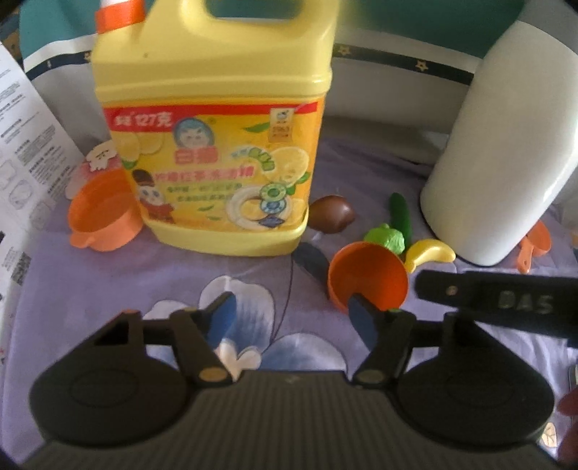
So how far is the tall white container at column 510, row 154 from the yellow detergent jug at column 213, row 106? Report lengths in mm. The estimated distance from the yellow detergent jug at column 213, row 106 to the tall white container at column 510, row 154 is 238 mm.
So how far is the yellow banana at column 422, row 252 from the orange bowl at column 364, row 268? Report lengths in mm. The estimated distance from the orange bowl at column 364, row 268 to the yellow banana at column 422, row 252 is 70 mm.
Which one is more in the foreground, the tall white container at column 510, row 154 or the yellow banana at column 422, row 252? Between the yellow banana at column 422, row 252 and the tall white container at column 510, row 154, the nearer to the camera turns out to be the tall white container.
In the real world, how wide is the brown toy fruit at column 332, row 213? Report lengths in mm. Edge to edge, the brown toy fruit at column 332, row 213 spans 44 mm.
